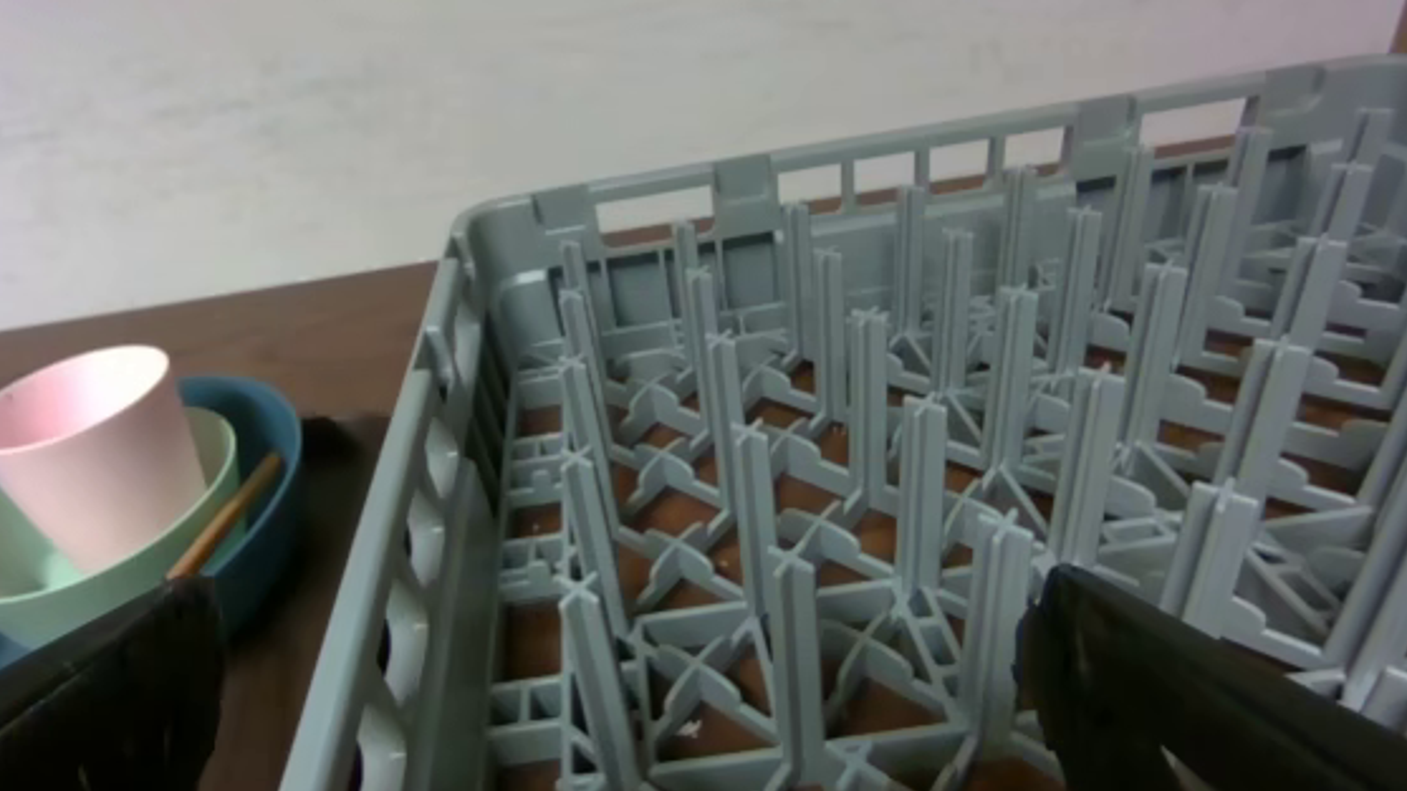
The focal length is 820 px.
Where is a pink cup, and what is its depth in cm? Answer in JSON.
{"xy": [77, 435], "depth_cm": 30.3}
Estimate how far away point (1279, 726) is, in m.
0.064
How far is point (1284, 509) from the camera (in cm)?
29.6
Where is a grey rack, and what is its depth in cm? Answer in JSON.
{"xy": [857, 423], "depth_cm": 31.9}
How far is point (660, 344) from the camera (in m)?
0.444
